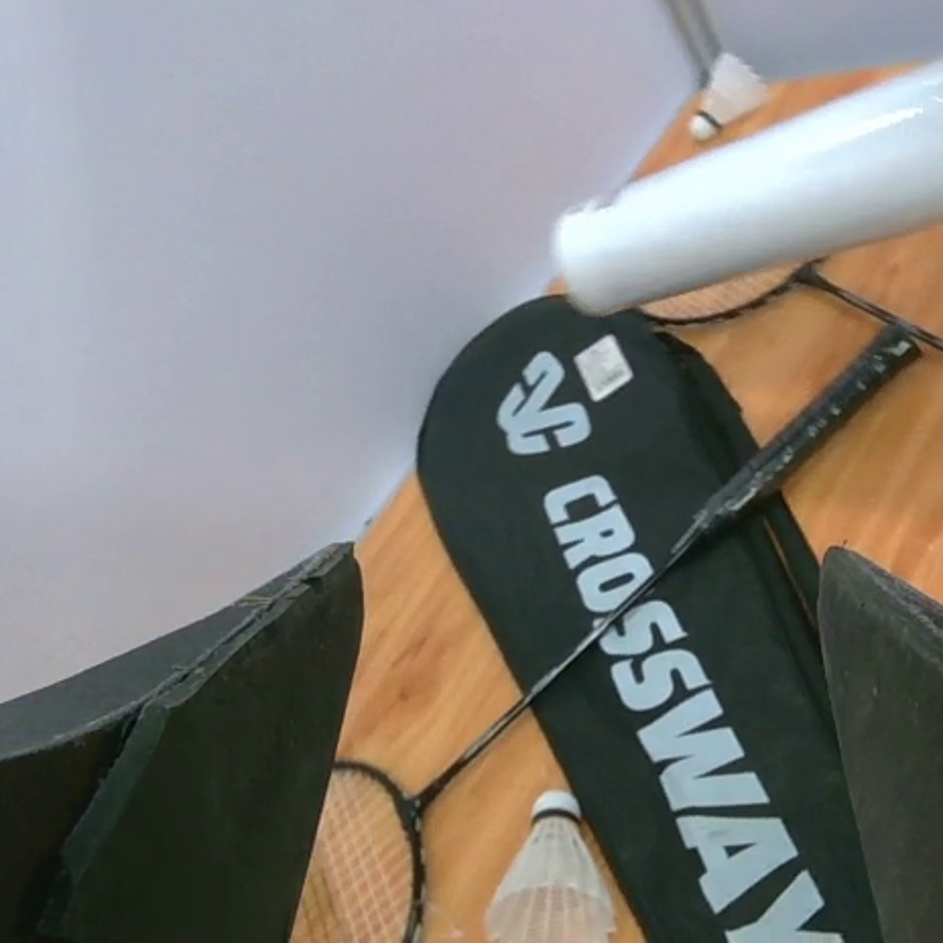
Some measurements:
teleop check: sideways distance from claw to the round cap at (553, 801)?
22 millimeters to the left
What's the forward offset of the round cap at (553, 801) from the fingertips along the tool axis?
72 millimeters
